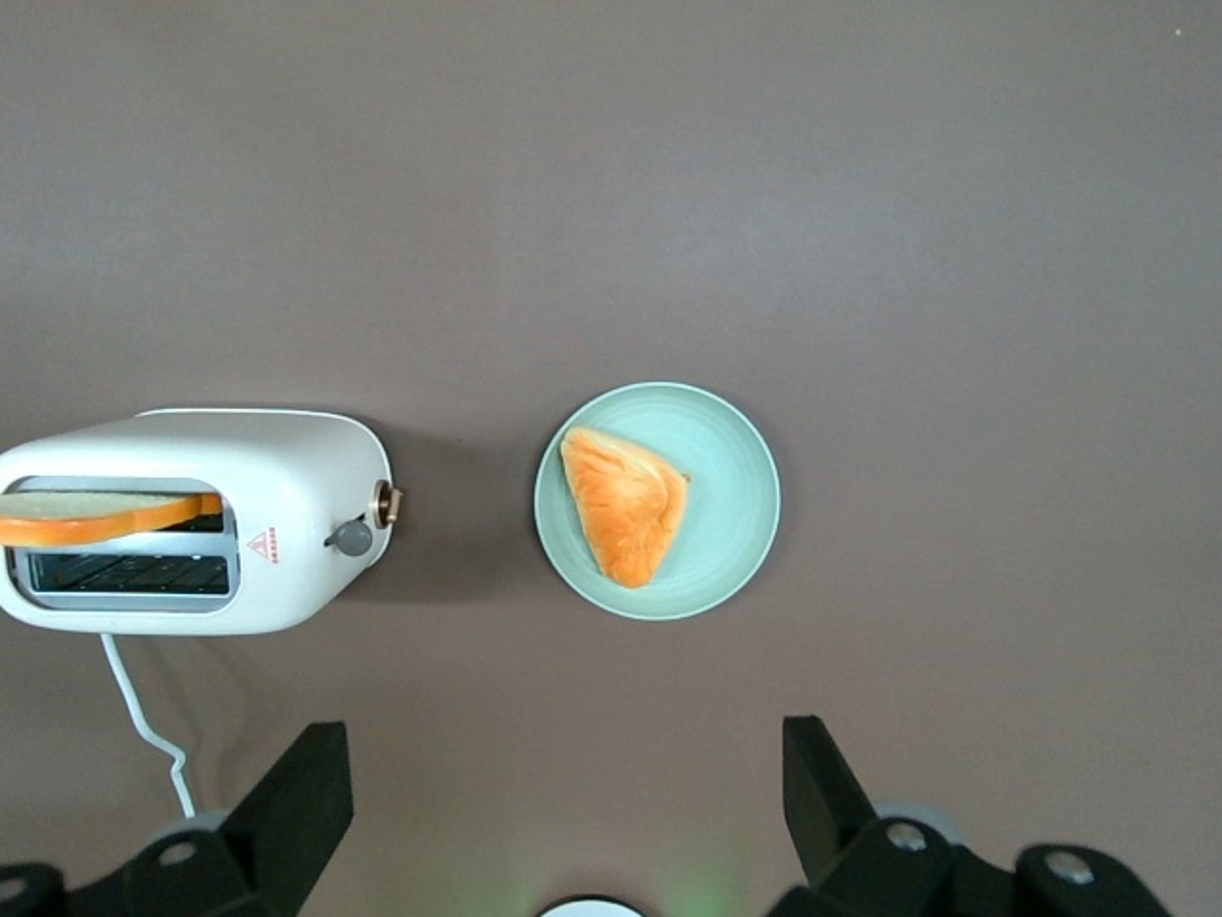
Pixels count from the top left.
1. How far back from the lens is the cream-white toaster at pixel (287, 503)?
That's 458 mm.
2. Can the hand, opened 100 mm, get around the green plate at pixel (734, 440)? (yes/no)
No.
